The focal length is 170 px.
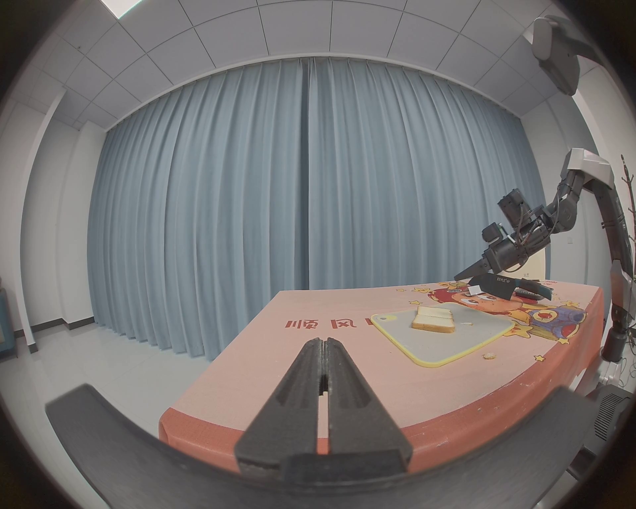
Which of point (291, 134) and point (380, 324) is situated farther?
point (291, 134)

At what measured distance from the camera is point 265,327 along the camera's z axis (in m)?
0.333

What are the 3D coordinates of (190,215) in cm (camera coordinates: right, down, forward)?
(-101.5, -31.3, 116.5)

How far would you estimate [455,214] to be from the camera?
117.3cm

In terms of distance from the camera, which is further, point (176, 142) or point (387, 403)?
point (176, 142)

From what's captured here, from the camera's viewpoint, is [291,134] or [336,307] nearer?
[336,307]

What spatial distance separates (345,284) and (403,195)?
78.0cm

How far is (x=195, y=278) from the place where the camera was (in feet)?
3.773

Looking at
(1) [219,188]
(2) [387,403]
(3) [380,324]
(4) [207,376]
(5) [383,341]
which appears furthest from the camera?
(1) [219,188]

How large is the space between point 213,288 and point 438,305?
1.370 m

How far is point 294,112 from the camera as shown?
113.1 cm

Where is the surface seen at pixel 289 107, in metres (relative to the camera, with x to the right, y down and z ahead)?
(-0.236, -1.210, 1.139)

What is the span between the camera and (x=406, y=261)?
3.814 ft

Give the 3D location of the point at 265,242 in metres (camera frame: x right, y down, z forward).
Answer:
(-0.357, -0.082, 1.143)

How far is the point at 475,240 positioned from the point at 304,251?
57.17 inches

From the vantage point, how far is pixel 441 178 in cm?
115.3

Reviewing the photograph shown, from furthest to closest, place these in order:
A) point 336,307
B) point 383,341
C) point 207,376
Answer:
point 336,307 > point 383,341 > point 207,376

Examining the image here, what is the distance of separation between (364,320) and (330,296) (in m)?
0.228

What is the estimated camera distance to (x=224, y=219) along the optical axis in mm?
1177

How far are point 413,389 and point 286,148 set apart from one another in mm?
1407

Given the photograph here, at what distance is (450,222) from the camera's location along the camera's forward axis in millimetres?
1180

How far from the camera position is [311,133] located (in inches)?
44.19

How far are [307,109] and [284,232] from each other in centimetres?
103.3
